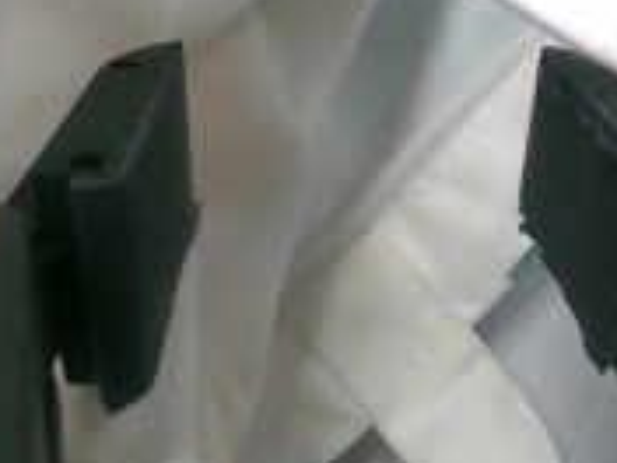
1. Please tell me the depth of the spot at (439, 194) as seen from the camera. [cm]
15.8
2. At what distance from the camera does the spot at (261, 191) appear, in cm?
13.9
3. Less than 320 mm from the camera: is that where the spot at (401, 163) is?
Yes
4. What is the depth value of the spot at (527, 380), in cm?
14.4
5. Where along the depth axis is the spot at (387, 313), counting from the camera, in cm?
15.1
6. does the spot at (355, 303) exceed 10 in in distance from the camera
No
